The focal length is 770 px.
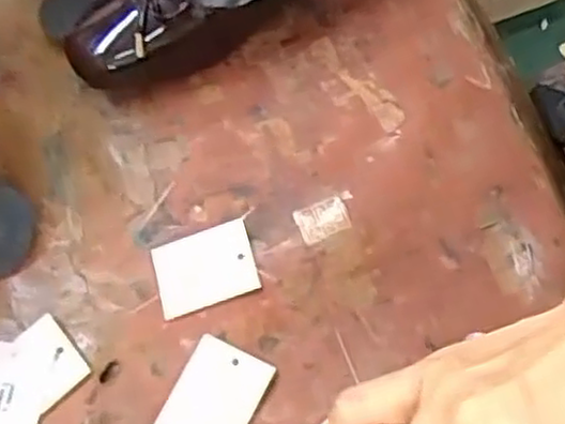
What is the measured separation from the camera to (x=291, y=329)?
0.39 meters

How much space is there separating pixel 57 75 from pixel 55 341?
16.7 cm

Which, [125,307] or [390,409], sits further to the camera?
[125,307]

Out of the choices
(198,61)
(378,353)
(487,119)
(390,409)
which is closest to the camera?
(390,409)

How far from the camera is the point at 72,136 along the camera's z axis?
457mm

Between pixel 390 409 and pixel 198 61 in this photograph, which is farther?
pixel 198 61

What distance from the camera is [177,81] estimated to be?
46.4 centimetres

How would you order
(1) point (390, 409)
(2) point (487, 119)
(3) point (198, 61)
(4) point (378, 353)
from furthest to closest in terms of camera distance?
1. (3) point (198, 61)
2. (2) point (487, 119)
3. (4) point (378, 353)
4. (1) point (390, 409)

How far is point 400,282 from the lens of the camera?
0.39m

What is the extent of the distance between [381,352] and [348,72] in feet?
0.55

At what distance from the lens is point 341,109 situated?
443 millimetres

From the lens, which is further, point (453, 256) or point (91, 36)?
point (91, 36)

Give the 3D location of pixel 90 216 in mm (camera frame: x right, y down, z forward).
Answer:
(-103, 2, 434)

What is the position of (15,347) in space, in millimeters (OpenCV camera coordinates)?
(-131, 66, 405)

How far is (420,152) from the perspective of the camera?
0.42 meters

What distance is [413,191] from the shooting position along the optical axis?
0.41 meters

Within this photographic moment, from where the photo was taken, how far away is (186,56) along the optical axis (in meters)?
0.46

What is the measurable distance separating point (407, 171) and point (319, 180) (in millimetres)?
48

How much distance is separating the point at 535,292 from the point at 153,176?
215mm

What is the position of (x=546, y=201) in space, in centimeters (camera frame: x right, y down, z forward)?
(14.0, -0.5, 40.1)

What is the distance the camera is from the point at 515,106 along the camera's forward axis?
1.403 ft

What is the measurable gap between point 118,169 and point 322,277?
13.3cm
